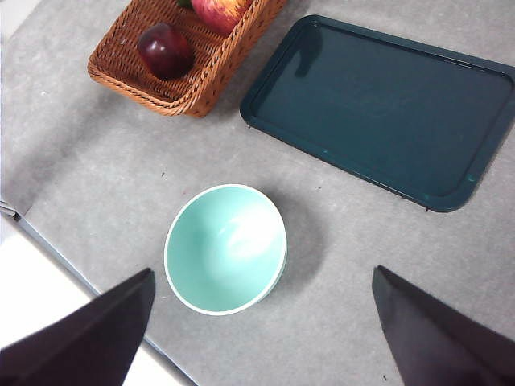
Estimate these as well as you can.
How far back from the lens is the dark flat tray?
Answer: Roughly 15.2 inches
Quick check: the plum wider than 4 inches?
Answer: No
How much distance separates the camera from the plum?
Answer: Roughly 17.6 inches
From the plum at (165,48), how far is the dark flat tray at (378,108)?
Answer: Roughly 10.4 inches
